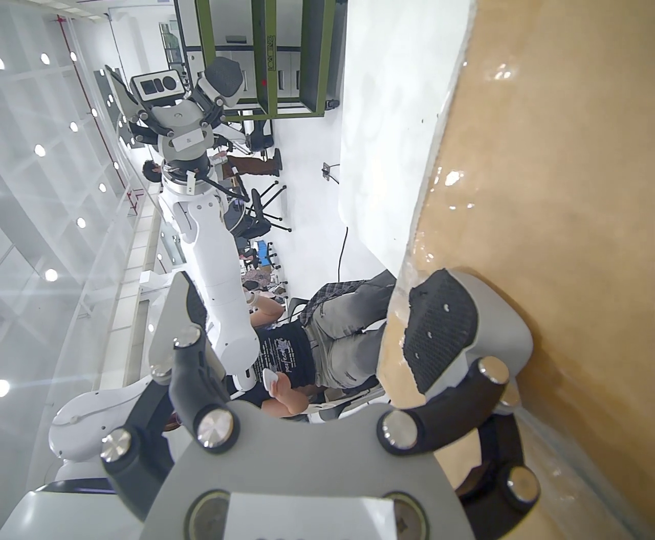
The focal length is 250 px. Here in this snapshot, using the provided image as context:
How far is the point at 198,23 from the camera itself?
45.43 inches

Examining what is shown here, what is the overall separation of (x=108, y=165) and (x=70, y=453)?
24.404ft

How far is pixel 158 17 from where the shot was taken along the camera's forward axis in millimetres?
4153

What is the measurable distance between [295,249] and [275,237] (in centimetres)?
98.3

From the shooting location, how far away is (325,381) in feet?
3.323

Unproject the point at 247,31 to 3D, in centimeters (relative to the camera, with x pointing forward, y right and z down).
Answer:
(129.6, -39.1, -131.4)

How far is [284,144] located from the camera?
2786 mm

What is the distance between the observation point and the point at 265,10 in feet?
3.546

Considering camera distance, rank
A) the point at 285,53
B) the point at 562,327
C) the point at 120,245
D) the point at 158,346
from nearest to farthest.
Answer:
the point at 562,327
the point at 158,346
the point at 285,53
the point at 120,245

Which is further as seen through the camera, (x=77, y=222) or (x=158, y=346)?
(x=77, y=222)

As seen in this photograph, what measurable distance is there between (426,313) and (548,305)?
0.118 feet

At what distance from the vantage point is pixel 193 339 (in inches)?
3.24

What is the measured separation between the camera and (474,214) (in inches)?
3.01

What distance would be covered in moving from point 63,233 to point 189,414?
6351 mm

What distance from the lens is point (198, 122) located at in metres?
0.295

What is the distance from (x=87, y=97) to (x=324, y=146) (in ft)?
21.003

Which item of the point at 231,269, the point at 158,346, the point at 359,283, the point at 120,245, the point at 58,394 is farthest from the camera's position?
the point at 120,245

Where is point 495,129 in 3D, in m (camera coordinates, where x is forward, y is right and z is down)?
(0.063, 0.049, -0.037)

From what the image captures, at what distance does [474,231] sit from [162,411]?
0.119 meters

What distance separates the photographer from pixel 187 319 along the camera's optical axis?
0.091 meters

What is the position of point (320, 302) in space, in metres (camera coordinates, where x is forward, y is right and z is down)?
(1.075, 0.010, 0.171)

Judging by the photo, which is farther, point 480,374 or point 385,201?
point 385,201

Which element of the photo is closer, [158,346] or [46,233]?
[158,346]
